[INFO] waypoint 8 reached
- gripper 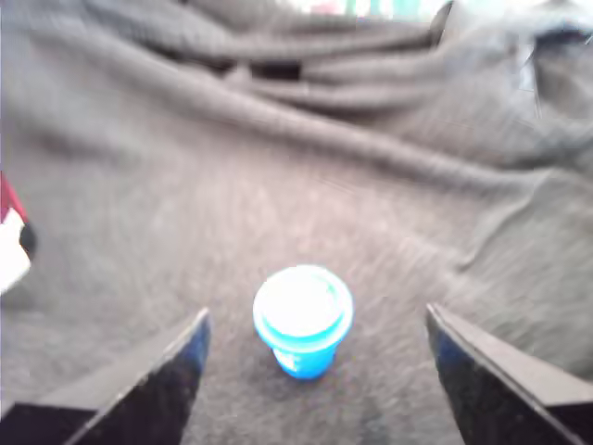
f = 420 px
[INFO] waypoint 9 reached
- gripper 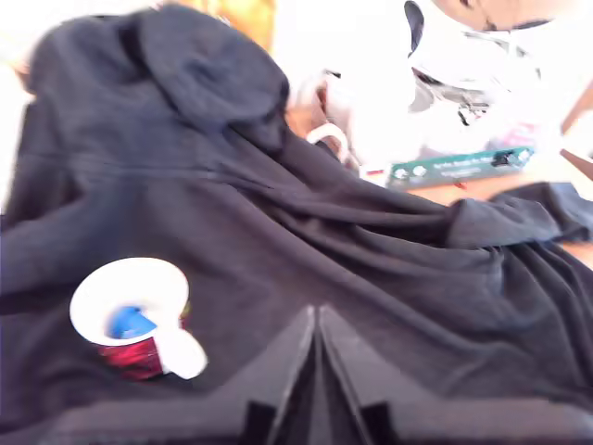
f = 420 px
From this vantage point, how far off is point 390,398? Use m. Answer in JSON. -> {"answer_m": 0.077}
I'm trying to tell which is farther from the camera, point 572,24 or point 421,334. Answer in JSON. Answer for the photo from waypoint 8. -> {"answer": "point 572,24"}
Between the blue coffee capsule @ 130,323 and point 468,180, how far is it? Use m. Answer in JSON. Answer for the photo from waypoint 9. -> {"answer_m": 0.466}
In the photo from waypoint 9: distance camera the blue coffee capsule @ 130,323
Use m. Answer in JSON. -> {"answer_m": 0.363}
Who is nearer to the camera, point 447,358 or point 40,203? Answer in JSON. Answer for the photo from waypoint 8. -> {"answer": "point 447,358"}
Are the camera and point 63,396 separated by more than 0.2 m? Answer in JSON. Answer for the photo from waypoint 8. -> {"answer": false}
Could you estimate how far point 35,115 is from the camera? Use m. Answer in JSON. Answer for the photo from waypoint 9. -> {"answer_m": 0.402}
